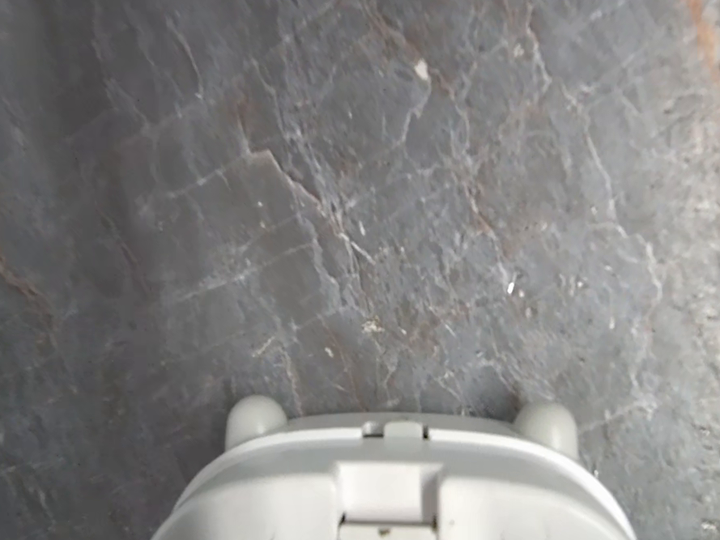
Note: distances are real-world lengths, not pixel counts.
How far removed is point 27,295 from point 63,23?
0.190 feet

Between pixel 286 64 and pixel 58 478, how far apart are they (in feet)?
0.342

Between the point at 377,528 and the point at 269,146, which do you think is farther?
the point at 269,146

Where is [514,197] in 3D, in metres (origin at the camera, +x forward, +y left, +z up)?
(0.117, -0.034, 0.014)

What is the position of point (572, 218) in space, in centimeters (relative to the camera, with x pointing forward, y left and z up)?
(11.6, -4.6, 1.0)

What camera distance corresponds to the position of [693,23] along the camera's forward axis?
114mm

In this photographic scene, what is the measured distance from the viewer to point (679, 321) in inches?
4.44

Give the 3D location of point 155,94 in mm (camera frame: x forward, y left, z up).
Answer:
(127, 45, 36)

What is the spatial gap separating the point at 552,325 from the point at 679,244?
31 millimetres

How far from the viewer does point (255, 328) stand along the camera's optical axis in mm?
124

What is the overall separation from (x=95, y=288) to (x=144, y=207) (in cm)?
2.1

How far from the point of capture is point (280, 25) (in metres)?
0.124

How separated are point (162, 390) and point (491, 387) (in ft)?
0.247

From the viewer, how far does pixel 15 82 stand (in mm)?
131

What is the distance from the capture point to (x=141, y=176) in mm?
128

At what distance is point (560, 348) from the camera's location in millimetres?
116

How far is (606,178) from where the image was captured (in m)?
0.115

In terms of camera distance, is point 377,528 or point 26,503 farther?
point 26,503

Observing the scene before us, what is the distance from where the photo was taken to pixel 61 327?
129 mm

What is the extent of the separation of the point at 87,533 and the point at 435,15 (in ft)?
0.447
